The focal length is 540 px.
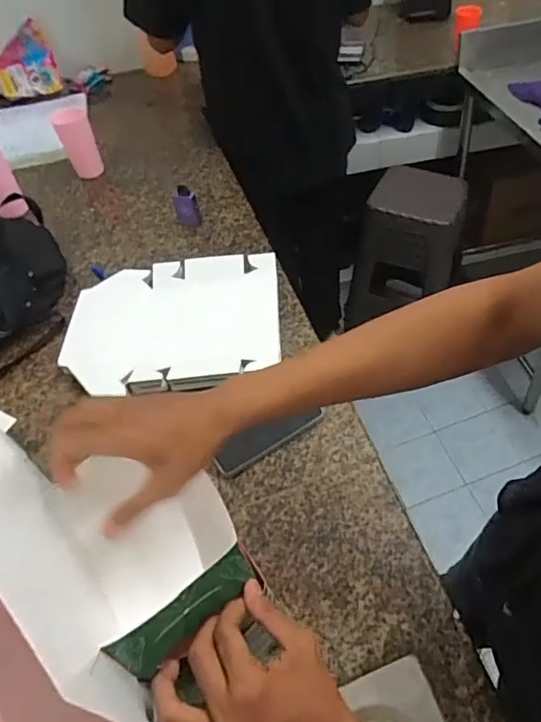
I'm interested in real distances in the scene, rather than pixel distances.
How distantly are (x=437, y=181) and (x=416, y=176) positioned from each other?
6.8cm

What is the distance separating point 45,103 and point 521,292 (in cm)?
163.5

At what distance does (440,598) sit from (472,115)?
145.1 cm

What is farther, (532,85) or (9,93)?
(9,93)

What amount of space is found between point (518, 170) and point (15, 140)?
162.3 cm

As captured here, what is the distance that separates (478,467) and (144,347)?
3.684ft

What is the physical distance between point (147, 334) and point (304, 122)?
1027mm

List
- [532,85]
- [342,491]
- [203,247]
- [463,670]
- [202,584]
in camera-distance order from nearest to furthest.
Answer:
[202,584] → [463,670] → [342,491] → [203,247] → [532,85]

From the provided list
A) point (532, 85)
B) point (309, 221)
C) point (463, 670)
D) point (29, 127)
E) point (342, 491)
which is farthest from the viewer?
point (309, 221)

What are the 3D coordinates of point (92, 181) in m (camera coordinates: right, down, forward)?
(-0.421, -0.433, 1.306)

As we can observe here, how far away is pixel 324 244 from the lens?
6.739ft

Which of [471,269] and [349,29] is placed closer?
[349,29]

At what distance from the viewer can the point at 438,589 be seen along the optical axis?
2.025ft

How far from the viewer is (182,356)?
0.881 m

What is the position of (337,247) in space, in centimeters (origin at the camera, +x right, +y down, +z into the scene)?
(26.7, -44.8, 205.7)

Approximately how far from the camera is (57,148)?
1.430m

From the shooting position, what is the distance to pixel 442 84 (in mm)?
1482

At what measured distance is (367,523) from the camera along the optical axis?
67.8 centimetres

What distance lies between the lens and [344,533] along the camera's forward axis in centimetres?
67.8

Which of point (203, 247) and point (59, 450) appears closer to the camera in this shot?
point (59, 450)

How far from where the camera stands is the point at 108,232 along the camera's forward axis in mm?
1171

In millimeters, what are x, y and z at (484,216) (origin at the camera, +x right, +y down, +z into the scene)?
(813, -548, 1935)

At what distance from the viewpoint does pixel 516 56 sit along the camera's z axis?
1.434 metres
